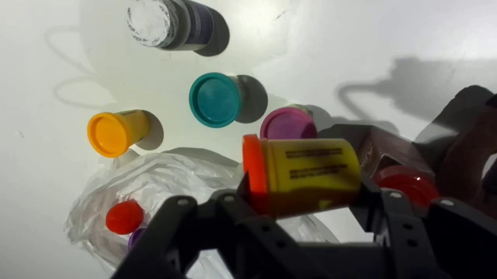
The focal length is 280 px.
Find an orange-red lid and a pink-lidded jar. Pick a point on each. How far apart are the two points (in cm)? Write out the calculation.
Orange-red lid: pixel (256, 173), depth ≈ 14.1 cm
Pink-lidded jar: pixel (288, 123), depth ≈ 25.4 cm
Offset across the image ≈ 4.5 cm
Depth offset = 25.4 - 14.1 = 11.3 cm
Distance = √(offset across the image² + depth offset²) = √(4.5² + 11.3²) = 12.2 cm
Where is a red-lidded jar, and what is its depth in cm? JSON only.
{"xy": [406, 184], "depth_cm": 18.3}
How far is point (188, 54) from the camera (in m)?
0.314
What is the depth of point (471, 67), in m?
0.243
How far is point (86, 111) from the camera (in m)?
0.377
